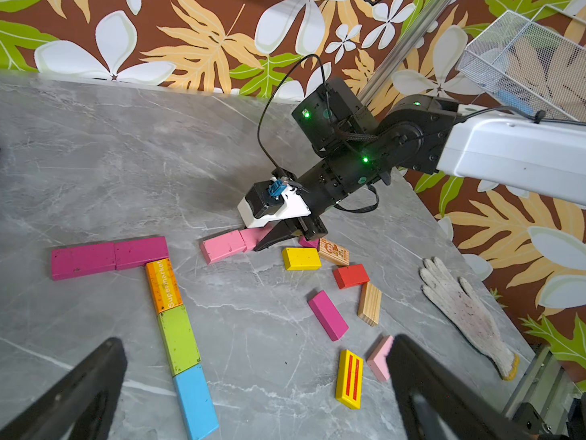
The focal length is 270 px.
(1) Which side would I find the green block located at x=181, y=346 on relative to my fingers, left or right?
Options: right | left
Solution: left
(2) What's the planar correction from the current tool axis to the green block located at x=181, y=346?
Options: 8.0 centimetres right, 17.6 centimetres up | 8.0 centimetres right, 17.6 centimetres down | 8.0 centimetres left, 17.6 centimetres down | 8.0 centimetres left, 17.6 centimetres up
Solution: 8.0 centimetres left, 17.6 centimetres down
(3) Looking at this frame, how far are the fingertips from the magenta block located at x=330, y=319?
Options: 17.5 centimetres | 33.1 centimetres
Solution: 33.1 centimetres
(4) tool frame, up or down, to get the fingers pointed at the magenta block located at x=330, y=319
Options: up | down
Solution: down
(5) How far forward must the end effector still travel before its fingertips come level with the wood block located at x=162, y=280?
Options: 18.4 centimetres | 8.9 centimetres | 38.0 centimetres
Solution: 18.4 centimetres
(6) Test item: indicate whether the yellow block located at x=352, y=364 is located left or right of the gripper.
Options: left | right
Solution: right
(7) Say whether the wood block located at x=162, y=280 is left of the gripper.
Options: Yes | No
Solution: Yes
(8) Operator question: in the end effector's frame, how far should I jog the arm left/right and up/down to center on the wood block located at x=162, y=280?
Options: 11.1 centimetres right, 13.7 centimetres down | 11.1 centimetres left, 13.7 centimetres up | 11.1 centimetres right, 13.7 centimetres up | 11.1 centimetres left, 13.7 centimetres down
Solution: 11.1 centimetres left, 13.7 centimetres down
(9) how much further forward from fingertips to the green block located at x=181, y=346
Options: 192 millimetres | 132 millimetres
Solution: 132 millimetres
